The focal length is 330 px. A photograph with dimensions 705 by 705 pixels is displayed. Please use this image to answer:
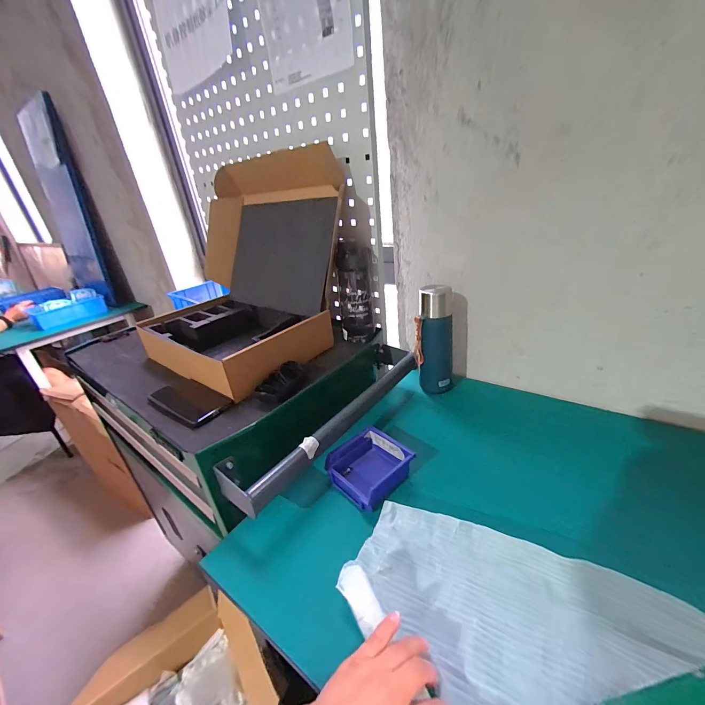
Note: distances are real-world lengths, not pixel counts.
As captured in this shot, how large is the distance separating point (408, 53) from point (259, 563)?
2.779 ft

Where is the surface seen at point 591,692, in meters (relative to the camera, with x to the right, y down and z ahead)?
(0.208, 0.296, 0.285)

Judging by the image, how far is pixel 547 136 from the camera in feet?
1.667

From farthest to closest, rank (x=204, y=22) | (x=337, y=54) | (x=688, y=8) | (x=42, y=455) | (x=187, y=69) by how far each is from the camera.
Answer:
(x=42, y=455), (x=187, y=69), (x=204, y=22), (x=337, y=54), (x=688, y=8)

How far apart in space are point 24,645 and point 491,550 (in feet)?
5.898

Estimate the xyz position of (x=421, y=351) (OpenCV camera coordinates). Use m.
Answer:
(0.144, -0.002, 0.685)

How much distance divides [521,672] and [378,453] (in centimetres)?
31.8

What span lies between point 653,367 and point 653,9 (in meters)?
0.483

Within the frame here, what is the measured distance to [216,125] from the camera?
2.582 feet

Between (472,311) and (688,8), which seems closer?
(688,8)

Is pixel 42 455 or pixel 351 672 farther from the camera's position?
pixel 42 455

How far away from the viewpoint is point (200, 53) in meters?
0.718

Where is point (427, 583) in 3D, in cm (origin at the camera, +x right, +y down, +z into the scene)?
(8.8, 27.2, 38.6)

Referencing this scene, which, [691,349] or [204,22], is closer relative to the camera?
[691,349]

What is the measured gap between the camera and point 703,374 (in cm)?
50.6

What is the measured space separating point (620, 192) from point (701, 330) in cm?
24.0

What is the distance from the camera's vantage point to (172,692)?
57.9 cm

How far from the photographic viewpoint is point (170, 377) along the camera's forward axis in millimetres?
639

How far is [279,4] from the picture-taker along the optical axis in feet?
1.881

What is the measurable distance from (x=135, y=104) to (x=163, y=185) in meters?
0.256

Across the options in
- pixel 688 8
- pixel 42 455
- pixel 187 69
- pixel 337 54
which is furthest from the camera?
pixel 42 455

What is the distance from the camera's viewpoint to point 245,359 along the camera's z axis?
1.791ft

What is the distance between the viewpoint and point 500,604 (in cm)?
35.7
